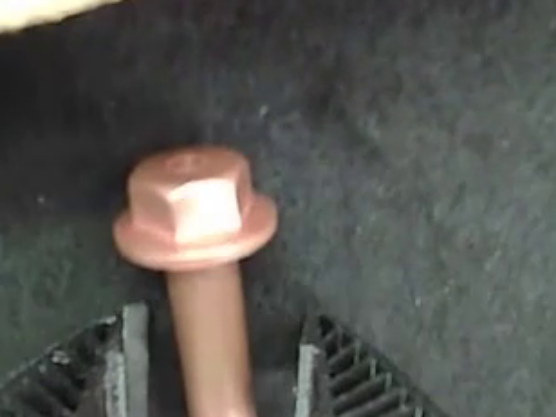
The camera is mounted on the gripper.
**Distance from camera to the surface at (x=170, y=129): does it exceed 20cm?**
No

**is the surface at (x=455, y=55) closer than 8.2cm to the camera**
No

**What's the depth to the surface at (x=168, y=27)? (Unit: cm)**
Roughly 12.4cm

**Is the camera more than 9cm away from the surface at (x=181, y=219)?**
Yes

**Tell me how far into the scene the surface at (x=13, y=76) sits, measured from the camera. (Unit: cm)**
Roughly 12.4cm

**Depth of the surface at (x=203, y=138) from the viewer? (Unit: cm)**
Roughly 13.0cm

